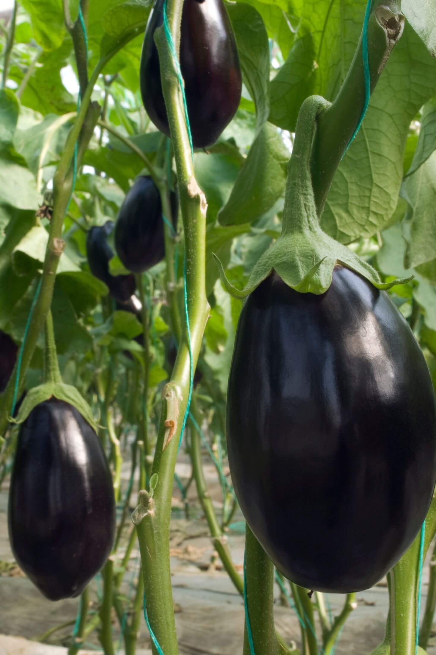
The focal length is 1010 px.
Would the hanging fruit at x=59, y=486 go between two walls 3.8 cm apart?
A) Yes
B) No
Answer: B)
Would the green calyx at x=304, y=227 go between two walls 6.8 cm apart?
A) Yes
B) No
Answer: B)
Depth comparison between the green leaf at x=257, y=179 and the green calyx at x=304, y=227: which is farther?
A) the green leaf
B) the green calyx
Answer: A)
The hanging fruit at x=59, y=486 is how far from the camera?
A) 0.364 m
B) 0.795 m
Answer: B)
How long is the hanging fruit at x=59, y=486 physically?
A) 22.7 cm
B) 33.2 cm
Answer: A)
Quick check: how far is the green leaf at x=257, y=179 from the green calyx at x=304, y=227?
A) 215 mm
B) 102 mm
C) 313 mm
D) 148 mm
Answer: D)
